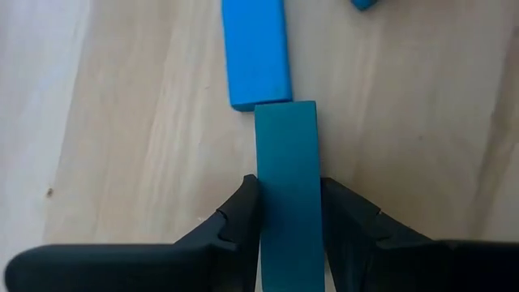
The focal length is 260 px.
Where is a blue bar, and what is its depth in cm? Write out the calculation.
Pixel: (255, 50)
Edge pixels: (225, 56), (287, 51)
Size in pixels = sqrt((287 - 225)^2 + (56 - 51)^2) = 62 px
True size ≈ 2.4 cm
Depth = focal length * true size / size in pixels = 260 * 2.4 / 62 = 10.1 cm
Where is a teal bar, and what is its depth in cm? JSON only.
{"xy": [288, 178], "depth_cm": 9.6}
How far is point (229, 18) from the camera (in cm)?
10.2
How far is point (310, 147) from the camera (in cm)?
9.5
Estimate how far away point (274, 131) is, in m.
0.097
